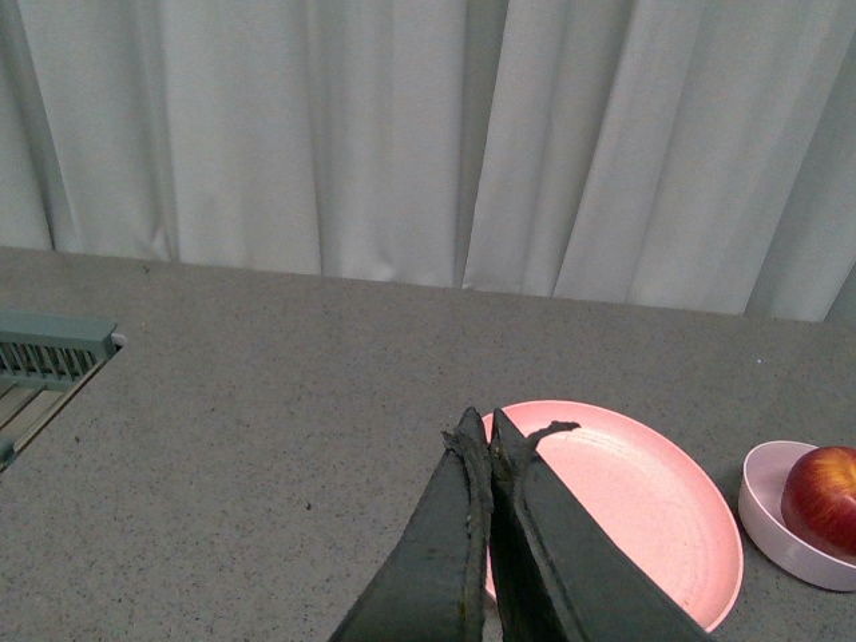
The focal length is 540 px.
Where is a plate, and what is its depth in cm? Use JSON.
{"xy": [649, 495], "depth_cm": 44.7}
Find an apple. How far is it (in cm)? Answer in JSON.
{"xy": [819, 498], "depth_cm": 39.6}
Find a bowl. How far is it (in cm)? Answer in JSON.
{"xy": [768, 464], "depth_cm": 45.9}
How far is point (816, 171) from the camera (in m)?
0.642
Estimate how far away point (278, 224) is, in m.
0.720
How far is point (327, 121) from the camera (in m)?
0.647
